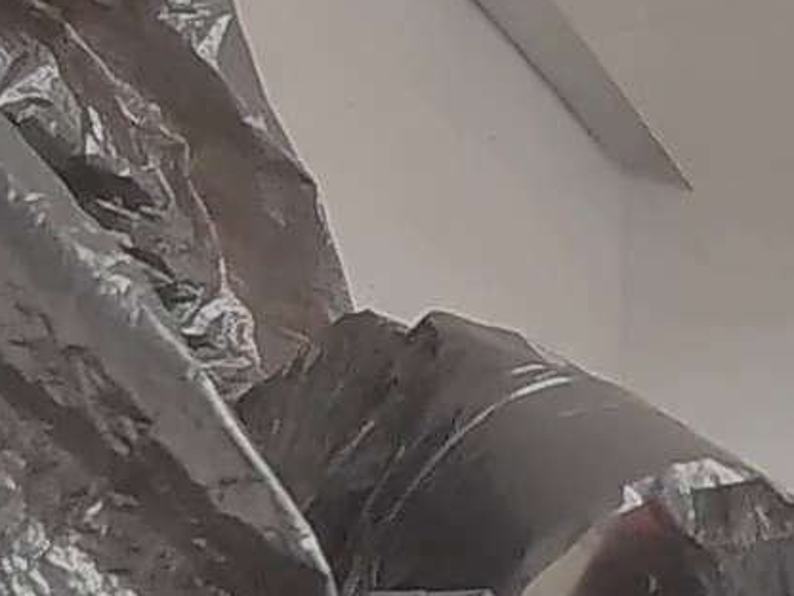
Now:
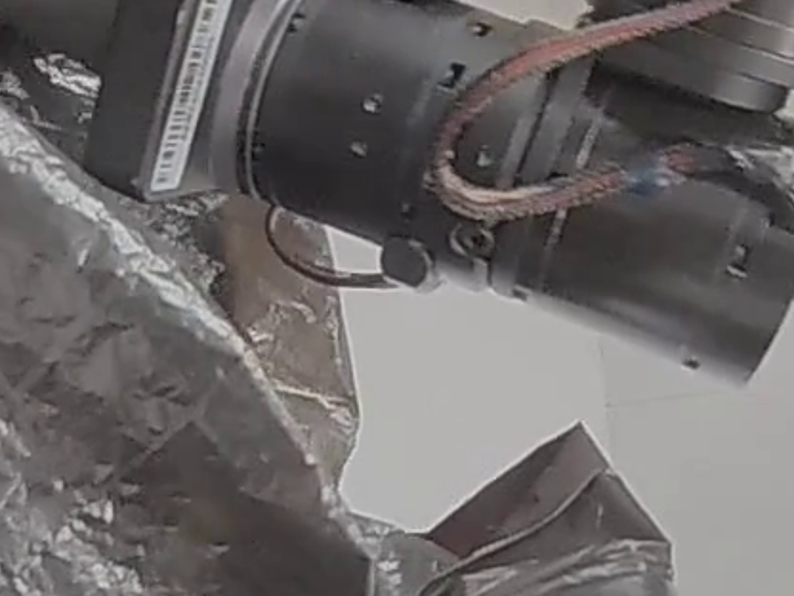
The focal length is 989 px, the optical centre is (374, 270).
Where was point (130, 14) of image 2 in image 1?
moved
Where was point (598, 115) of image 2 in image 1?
moved
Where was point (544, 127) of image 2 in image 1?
moved
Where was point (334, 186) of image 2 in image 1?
moved
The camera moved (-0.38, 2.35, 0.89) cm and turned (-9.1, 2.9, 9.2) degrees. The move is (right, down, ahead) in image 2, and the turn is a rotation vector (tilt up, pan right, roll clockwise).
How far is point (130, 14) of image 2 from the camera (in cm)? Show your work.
In image 1: it moved, so can't triangulate
Estimated depth ≈ 18.5 cm
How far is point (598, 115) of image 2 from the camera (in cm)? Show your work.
In image 1: it moved, so can't triangulate
Estimated depth ≈ 18.4 cm
